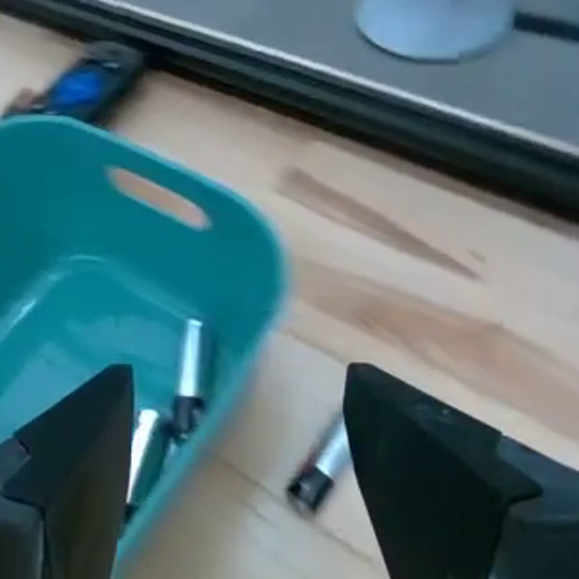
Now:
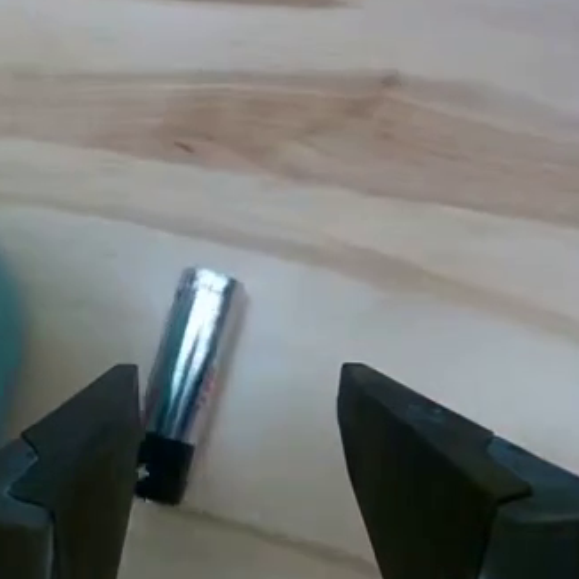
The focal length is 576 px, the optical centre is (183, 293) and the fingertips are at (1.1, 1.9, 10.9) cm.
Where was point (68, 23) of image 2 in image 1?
[316, 233]
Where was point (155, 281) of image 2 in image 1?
[330, 389]
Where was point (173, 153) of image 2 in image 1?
[358, 324]
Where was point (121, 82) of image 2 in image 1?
[338, 275]
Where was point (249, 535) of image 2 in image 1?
[347, 549]
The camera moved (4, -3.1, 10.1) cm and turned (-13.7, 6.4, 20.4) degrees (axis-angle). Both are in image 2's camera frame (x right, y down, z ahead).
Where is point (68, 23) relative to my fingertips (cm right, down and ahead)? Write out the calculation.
In image 1: (316, 233)
Lens distortion: small
Corrected for the turn = (316, 233) rotated by (13.7, -6.4, -20.4) degrees = (201, 58)
Disparity in x = 201 − 68 = 133 px
Pixels from centre = 201 − 183 = 18 px
Depth = (focal length × move right − pixels from centre × move ahead) / disparity = (576 × 4 − 18 × 10.1) / 133 = (2304 − 181.8) / 133 = 2122.2 / 133 = 16.0 cm
Right of the camera = (x − centre x) × depth / focal length = (68 − 183) × 16.0 / 576 = -3.2 cm
Down from the camera = (y − centre y) × depth / focal length = (23 − 293) × 16.0 / 576 = -7.5 cm
From the fingertips = (right, down, depth) − fingertips = (-3.2, -7.5, 16.0) − (1.1, 1.9, 10.9) = (-4.3, -9.4, 5.1) cm
Between the fingers? no
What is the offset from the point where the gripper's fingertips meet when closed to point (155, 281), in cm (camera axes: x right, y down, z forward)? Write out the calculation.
In image 1: (330, 389)
Lens distortion: small
Corrected for the turn = (330, 389) rotated by (13.7, -6.4, -20.4) degrees = (263, 208)
Disparity in x = 263 − 155 = 108 px
Pixels from centre = 263 − 183 = 80 px
Depth = (focal length × move right − pixels from centre × move ahead) / disparity = (576 × 4 − 80 × 10.1) / 108 = (2304 − 808) / 108 = 1496 / 108 = 13.9 cm
Right of the camera = (x − centre x) × depth / focal length = (155 − 183) × 13.9 / 576 = -0.7 cm
Down from the camera = (y − centre y) × depth / focal length = (281 − 293) × 13.9 / 576 = -0.3 cm
From the fingertips = (right, down, depth) − fingertips = (-0.7, -0.3, 13.9) − (1.1, 1.9, 10.9) = (-1.8, -2.2, 3.0) cm
Between the fingers? no
